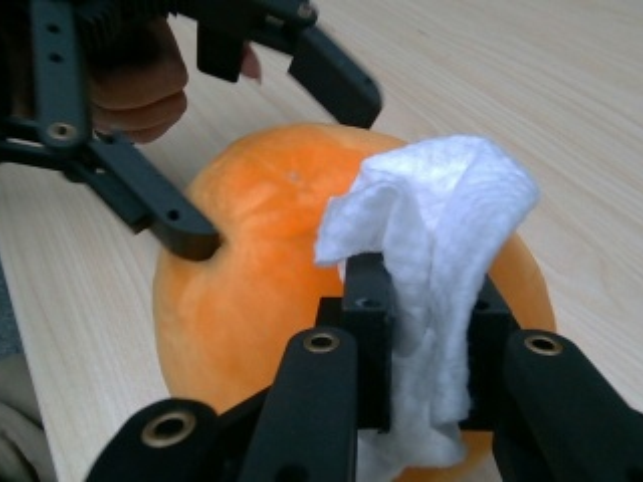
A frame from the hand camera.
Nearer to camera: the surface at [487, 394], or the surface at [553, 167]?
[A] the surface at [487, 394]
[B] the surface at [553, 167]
[A]

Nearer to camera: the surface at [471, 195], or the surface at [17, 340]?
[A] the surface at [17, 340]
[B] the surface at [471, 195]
[B]

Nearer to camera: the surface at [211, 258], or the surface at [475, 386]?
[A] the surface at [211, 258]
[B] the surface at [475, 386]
[B]

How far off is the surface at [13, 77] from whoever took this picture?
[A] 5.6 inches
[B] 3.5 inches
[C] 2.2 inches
[A]

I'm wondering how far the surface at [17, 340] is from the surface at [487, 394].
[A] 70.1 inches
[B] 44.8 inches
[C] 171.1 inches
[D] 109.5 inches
[B]

